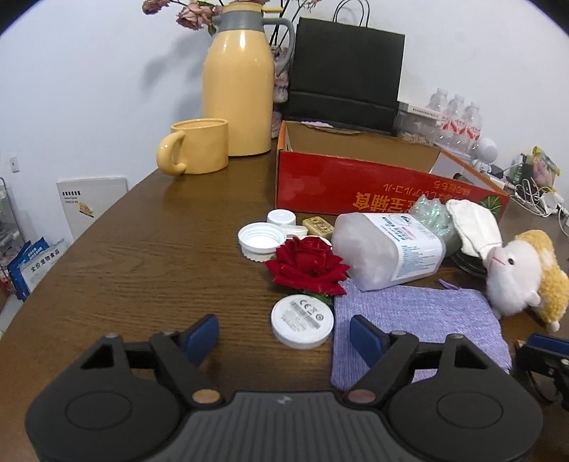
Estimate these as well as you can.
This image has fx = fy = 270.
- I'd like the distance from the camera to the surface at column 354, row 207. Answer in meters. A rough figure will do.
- Its depth is about 0.29 m.
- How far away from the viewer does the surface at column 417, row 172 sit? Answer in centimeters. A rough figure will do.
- Looks like 25 cm.
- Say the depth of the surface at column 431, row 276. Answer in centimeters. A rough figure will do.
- 22 cm or so.
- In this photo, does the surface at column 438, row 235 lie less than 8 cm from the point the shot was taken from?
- No
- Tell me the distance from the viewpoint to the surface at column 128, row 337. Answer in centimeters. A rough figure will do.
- I'd say 15 cm.
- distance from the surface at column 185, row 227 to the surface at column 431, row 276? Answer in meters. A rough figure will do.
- It comes to 0.25 m.
